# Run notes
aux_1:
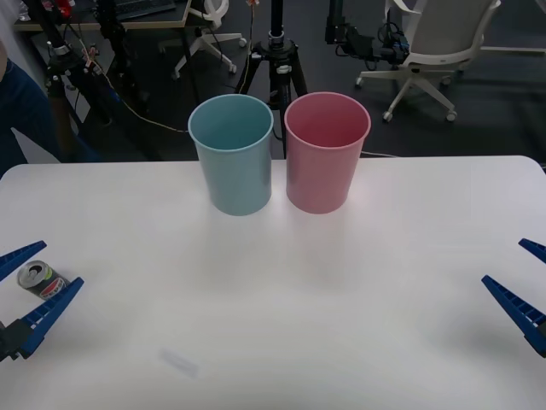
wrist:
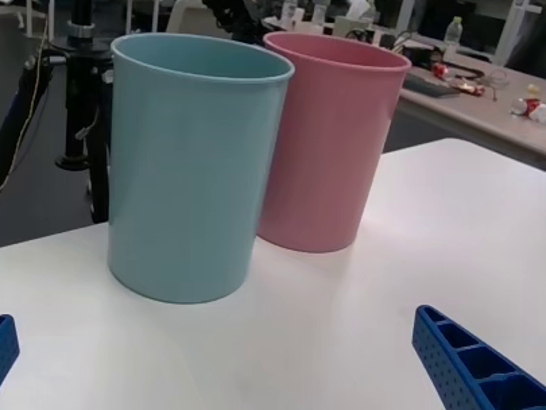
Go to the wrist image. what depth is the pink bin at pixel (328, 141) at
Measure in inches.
~21.6 inches
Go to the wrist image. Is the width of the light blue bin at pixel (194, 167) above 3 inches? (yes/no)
yes
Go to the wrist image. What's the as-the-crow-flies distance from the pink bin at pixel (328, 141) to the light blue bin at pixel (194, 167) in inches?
~7.0 inches
